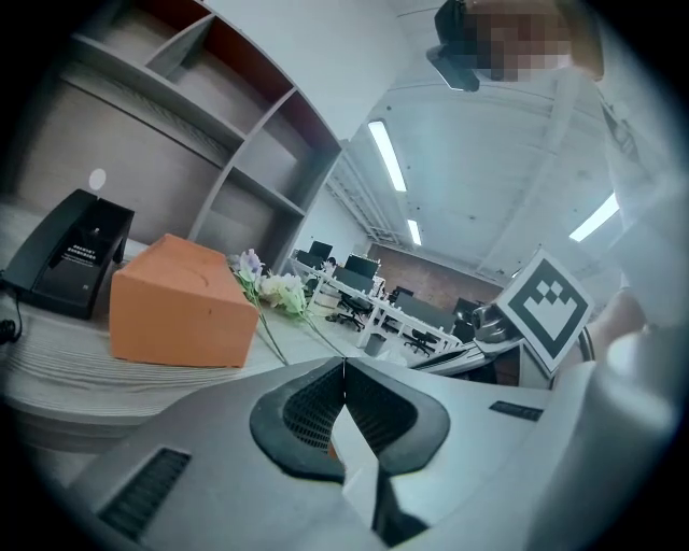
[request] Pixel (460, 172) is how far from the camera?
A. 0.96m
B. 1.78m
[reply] B.
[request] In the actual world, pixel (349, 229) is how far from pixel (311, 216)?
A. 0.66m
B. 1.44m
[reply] B.
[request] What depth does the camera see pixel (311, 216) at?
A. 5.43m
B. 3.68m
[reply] B.
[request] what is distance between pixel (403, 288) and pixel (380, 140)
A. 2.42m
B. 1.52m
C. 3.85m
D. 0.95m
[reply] C.
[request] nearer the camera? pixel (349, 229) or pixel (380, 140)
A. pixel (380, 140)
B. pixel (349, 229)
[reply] A.
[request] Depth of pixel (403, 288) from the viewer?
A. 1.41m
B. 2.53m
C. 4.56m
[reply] C.
